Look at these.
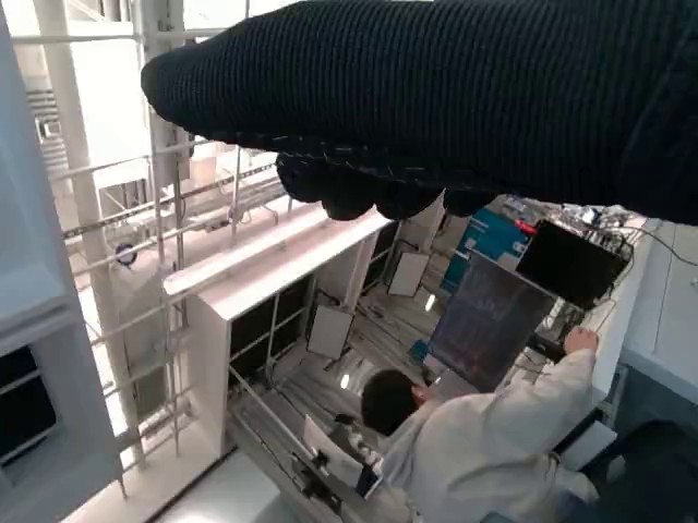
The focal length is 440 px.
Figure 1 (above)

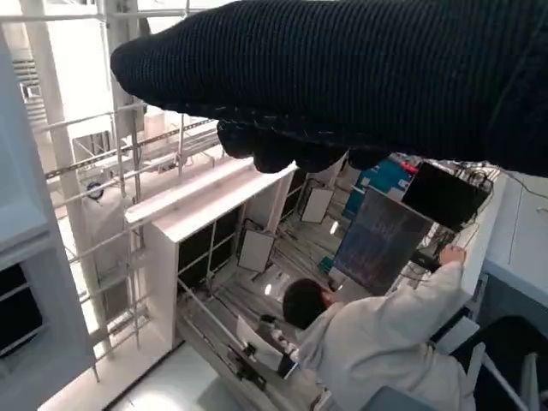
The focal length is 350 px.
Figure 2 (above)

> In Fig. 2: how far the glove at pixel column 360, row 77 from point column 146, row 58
5.1 cm
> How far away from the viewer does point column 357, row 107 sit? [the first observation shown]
6.6 cm
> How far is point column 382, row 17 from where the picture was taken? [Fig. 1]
6.3 cm
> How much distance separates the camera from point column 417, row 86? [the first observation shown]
6.2 cm
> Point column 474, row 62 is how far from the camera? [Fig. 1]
5.8 cm
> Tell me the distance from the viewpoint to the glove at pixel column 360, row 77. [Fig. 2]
6.2 cm
